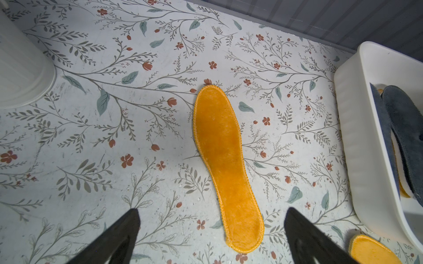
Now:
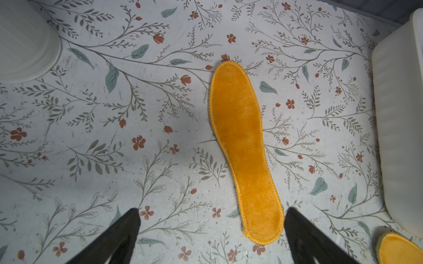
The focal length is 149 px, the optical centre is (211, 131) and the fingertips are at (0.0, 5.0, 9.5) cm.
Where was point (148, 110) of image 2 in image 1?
[136, 130]
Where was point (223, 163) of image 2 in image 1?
[207, 176]
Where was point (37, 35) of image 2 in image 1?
[34, 65]
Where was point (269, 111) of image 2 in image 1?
[248, 128]
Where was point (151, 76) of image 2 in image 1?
[139, 100]
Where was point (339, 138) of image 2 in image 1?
[310, 150]
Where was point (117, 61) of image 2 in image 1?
[108, 87]
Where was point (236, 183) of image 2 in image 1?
[218, 195]
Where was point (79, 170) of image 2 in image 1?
[68, 189]
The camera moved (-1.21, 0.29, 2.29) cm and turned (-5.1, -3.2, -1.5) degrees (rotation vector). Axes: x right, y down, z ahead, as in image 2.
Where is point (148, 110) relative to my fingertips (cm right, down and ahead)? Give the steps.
Same point in image 1: (136, 130)
Lens distortion: small
Corrected for the turn = (136, 130) rotated by (5.1, 3.2, 1.5) degrees = (146, 115)
Disparity in y = 115 - 110 = 5 px, too small to triangulate
Depth by eye: about 20.1 cm
Right of the camera = (x - centre x) * depth / focal length = (148 - 211) * 20.1 / 149 = -8.5 cm
Down from the camera = (y - centre y) * depth / focal length = (110 - 131) * 20.1 / 149 = -2.8 cm
Offset = (right, down, depth) - fingertips = (-8.5, -2.8, 20.1) - (0.0, 5.0, 9.5) = (-8.5, -7.8, 10.6) cm
Between the fingers? no
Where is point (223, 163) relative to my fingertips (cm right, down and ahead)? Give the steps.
Same point in image 1: (207, 176)
Lens distortion: small
Corrected for the turn = (207, 176) rotated by (5.1, 3.2, 1.5) degrees = (214, 162)
Disparity in x = 214 - 223 = -9 px, too small to triangulate
Depth by eye: about 20.6 cm
Right of the camera: about 1.7 cm
Down from the camera: about 4.1 cm
Offset = (right, down, depth) - fingertips = (1.7, 4.1, 20.6) - (0.0, 5.0, 9.5) = (1.7, -0.9, 11.1) cm
Between the fingers? no
